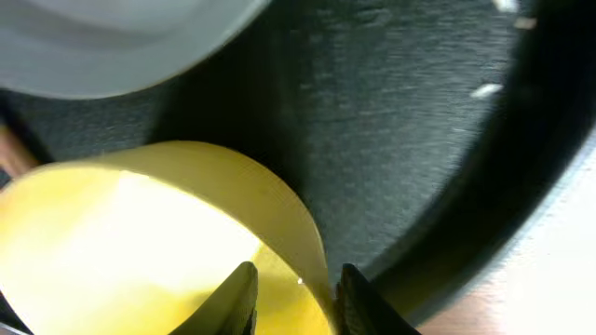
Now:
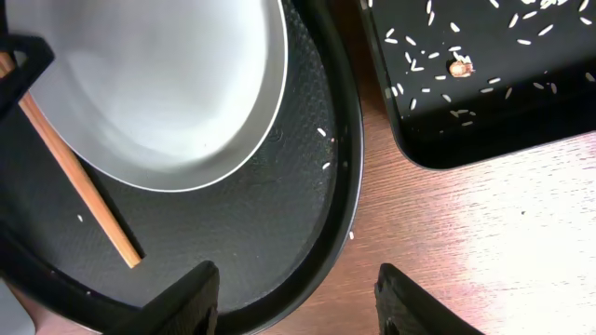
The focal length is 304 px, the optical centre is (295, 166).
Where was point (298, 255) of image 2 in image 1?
[365, 266]
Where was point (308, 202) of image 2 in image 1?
[412, 178]
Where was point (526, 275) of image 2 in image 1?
out of view
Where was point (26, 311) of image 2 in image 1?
out of view
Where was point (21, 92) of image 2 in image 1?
moved
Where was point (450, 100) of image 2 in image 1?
out of view
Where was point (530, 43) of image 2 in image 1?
out of view
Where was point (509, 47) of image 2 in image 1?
out of view
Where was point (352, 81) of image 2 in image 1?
out of view
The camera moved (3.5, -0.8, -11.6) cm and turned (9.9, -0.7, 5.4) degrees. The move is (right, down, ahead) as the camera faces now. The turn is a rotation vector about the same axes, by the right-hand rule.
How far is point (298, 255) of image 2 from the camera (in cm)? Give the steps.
In image 1: (365, 266)
Lens distortion: small
With the camera's turn undone = (365, 266) rotated by (-9.9, 0.7, -5.4) degrees = (387, 321)
Shift in x = 387 - 298 = 89 px
Pixels from centre = 387 - 295 = 92 px
Depth = (focal length * move right - pixels from centre * move ahead) / shift = (304 * 3.5 - 92 * (-11.6)) / 89 = (1064 - (-1067.2)) / 89 = 2131.2 / 89 = 23.9 cm
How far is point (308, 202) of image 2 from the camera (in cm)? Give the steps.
In image 1: (412, 178)
Lens distortion: small
With the camera's turn undone = (412, 178) rotated by (-9.9, 0.7, -5.4) degrees = (422, 220)
Shift in x = 422 - 308 = 114 px
Pixels from centre = 422 - 295 = 127 px
Depth = (focal length * move right - pixels from centre * move ahead) / shift = (304 * 3.5 - 127 * (-11.6)) / 114 = (1064 - (-1473.2)) / 114 = 2537.2 / 114 = 22.3 cm
